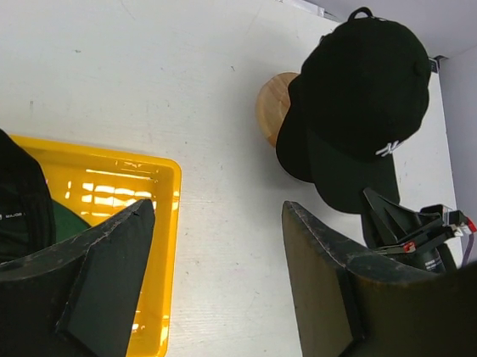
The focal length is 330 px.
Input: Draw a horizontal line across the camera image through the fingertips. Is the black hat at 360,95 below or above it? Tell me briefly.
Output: In the camera image, the black hat at 360,95 is above the fingertips.
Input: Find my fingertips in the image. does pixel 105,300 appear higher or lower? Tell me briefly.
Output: In the image, pixel 105,300 appears lower than the fingertips.
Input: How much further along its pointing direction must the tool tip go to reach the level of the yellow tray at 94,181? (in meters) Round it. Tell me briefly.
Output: Around 0.19 m forward.
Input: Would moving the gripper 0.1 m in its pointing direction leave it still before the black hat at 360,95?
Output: yes
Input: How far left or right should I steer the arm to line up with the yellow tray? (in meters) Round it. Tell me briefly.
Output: For the yellow tray: 0.18 m left.
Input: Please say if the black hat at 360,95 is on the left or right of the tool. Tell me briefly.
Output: The black hat at 360,95? right.
